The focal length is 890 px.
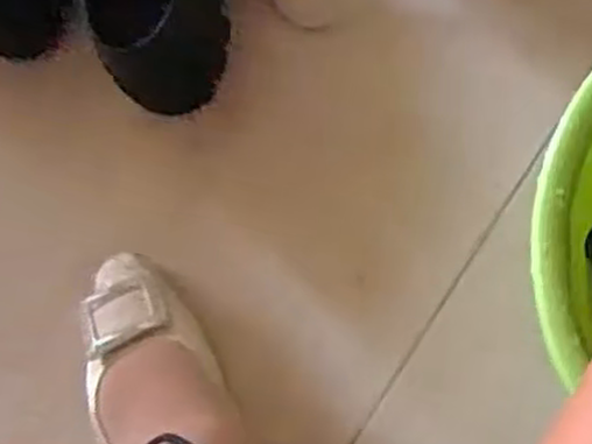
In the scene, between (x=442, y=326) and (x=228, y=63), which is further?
(x=228, y=63)

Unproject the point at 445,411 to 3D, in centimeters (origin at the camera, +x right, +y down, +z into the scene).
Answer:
(10.9, 13.8, 63.9)

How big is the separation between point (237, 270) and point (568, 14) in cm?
36.8

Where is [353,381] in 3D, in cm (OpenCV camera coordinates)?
(4.3, 11.5, 64.6)

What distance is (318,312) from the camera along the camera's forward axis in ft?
2.153

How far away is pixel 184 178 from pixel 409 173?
0.572 ft

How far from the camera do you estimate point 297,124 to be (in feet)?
2.306

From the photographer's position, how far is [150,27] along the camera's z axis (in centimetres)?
67.4

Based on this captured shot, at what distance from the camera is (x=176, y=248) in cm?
69.6

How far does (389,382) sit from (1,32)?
0.387 metres

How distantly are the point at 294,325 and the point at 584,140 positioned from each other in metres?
0.255

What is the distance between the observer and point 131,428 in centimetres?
62.5

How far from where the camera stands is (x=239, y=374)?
25.24 inches

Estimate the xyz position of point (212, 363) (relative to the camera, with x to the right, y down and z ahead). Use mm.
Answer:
(-55, 99, 646)

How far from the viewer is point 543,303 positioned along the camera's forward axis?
0.491 meters

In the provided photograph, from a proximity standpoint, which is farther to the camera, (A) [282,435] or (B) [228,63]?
(B) [228,63]

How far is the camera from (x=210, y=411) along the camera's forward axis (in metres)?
0.631

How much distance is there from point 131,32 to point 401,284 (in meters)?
0.268

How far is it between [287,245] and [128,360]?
136mm

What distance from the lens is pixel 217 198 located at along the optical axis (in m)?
0.701
